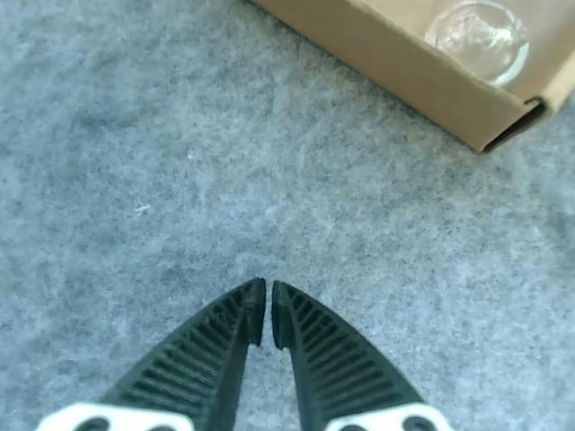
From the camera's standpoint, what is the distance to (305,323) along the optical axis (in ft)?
0.350

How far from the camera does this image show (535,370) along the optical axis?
0.132 metres

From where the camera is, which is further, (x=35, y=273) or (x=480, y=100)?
(x=35, y=273)

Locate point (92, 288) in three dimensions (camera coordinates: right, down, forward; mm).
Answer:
(-74, 26, 148)

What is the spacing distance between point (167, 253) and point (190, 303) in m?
0.020

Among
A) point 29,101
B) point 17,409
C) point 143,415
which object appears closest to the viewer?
point 143,415

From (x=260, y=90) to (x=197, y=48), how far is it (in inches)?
1.26

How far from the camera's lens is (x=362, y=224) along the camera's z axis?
0.145m

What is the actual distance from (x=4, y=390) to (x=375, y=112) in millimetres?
167

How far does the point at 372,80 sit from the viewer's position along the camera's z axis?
0.152m

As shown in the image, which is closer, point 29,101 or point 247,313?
point 247,313

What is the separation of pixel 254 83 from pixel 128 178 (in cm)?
6.1

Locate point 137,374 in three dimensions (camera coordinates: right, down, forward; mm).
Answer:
(-34, 34, 87)

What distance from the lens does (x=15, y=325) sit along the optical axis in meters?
0.147

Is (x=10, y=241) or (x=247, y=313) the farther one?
(x=10, y=241)

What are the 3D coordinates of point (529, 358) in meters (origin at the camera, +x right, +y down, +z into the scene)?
(0.076, 0.047, 0.133)

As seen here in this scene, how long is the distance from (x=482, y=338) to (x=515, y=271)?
0.083ft

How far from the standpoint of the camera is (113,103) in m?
0.161

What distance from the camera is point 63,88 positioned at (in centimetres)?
16.3

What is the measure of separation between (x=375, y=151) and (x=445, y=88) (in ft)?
0.111

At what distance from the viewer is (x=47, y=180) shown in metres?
0.157

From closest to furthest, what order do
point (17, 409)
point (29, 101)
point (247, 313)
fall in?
point (247, 313) < point (17, 409) < point (29, 101)

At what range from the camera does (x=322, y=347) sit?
0.322 feet
